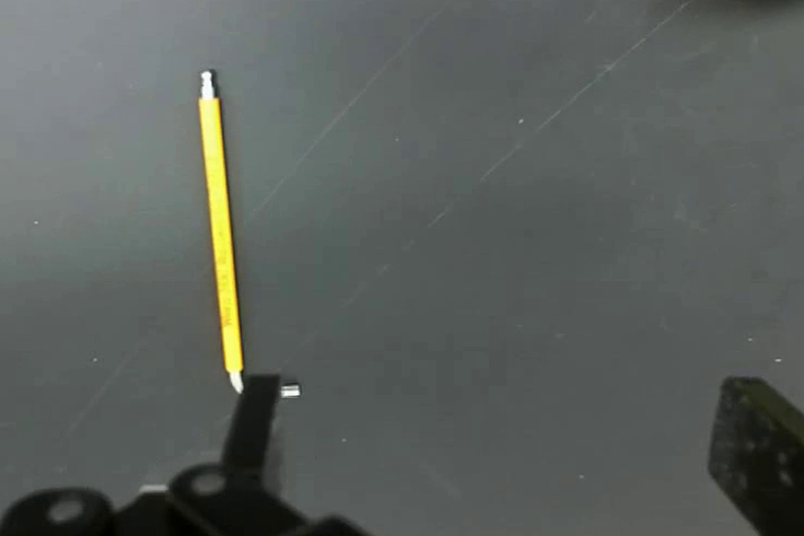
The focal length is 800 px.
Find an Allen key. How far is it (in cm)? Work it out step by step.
Location: (219, 231)
Opposite edges: (206, 70), (236, 390)
Apparent span = sqrt((236 - 206)**2 + (390 - 70)**2) = 321 px
True span ~ 15.5 cm
Depth = focal length * true span / apparent span = 800 * 15.5 / 321 = 38.6 cm
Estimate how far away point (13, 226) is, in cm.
36.2
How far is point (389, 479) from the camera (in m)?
0.434
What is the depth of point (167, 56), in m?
0.333
